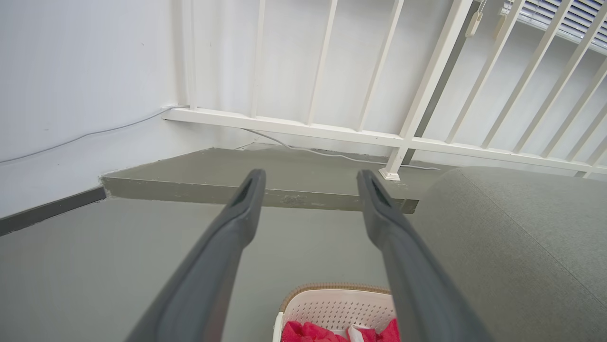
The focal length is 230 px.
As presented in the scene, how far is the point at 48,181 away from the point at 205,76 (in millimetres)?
521

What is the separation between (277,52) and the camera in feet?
2.986

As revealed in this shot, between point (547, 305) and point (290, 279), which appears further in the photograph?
point (290, 279)

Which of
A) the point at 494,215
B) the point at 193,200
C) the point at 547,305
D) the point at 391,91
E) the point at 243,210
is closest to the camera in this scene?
the point at 243,210

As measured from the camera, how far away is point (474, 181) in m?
0.547

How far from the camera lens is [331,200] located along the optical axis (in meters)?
0.825

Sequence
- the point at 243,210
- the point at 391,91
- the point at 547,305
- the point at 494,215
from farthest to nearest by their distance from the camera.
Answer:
1. the point at 391,91
2. the point at 494,215
3. the point at 547,305
4. the point at 243,210

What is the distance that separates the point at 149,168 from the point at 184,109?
22.5 centimetres

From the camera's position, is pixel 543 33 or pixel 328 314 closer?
pixel 328 314

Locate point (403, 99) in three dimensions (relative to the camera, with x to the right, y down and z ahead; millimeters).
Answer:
(464, -295, 1057)

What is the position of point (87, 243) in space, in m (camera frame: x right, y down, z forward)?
(-0.551, 0.205, 0.566)

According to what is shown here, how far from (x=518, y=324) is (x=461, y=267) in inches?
5.57

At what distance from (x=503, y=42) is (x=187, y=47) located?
1.011m

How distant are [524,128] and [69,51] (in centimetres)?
161.6

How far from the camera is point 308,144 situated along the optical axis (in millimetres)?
1090

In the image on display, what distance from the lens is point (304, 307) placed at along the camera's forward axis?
17.85 inches

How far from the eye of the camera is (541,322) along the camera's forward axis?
344 mm

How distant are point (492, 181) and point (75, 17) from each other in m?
1.009

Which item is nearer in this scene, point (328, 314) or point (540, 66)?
point (328, 314)

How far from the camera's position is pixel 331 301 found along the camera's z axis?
469mm

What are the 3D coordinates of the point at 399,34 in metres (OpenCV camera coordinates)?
(0.388, -0.519, 0.918)

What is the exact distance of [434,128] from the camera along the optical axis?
3.609 feet

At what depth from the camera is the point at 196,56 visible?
2.359 feet
